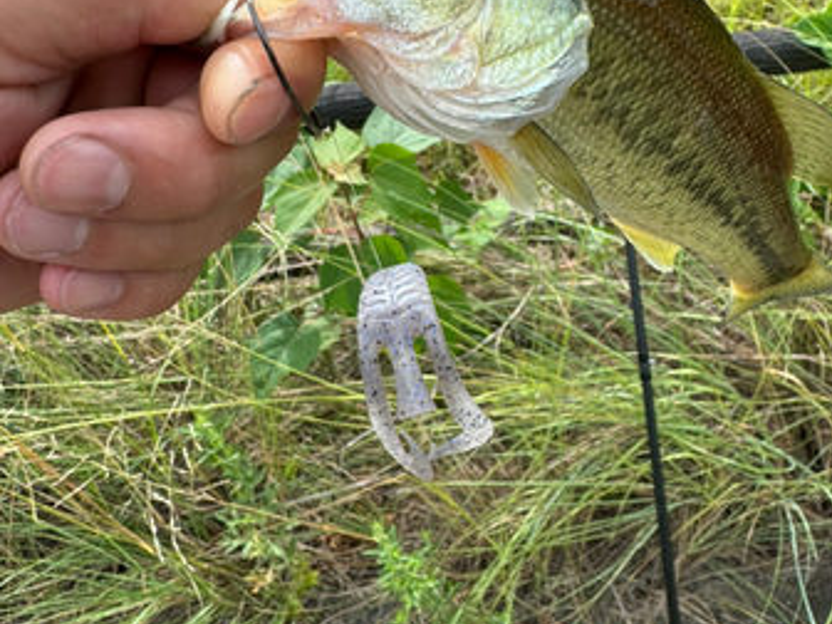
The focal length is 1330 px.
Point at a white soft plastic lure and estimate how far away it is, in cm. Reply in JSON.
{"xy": [397, 335], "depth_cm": 24.6}
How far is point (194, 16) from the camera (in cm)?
24.5
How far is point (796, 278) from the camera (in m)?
0.318
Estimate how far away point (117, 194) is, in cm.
24.7
